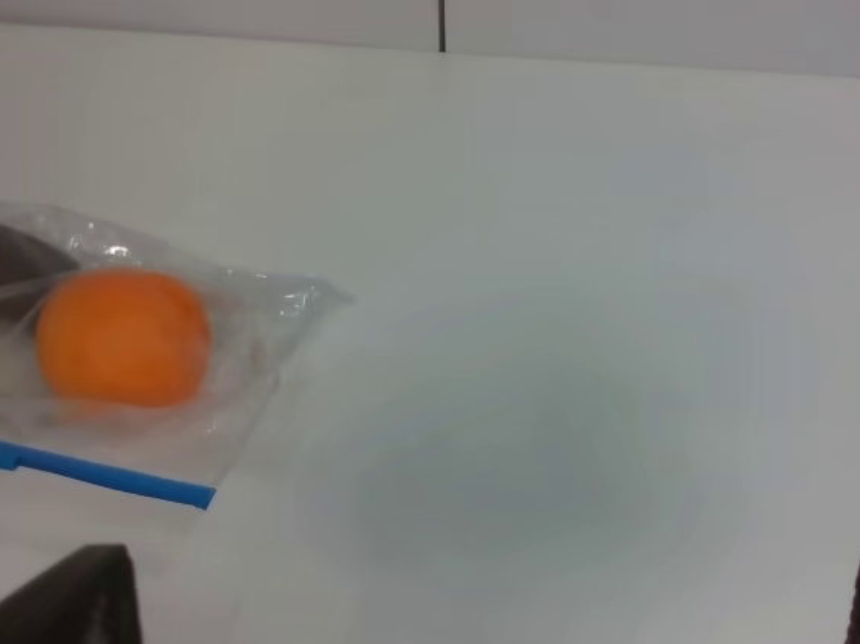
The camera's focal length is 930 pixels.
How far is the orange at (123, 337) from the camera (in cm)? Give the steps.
True size ≈ 6.7 cm
Edges: (115, 403), (132, 269)
Size in the image = sqrt((132 - 115)^2 + (403 - 269)^2) = 135 px
Distance = focal length * true size / size in the image = 930 * 6.7 / 135 = 46.2 cm
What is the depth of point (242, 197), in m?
0.589
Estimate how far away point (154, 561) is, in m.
0.425
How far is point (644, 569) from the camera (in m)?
0.424
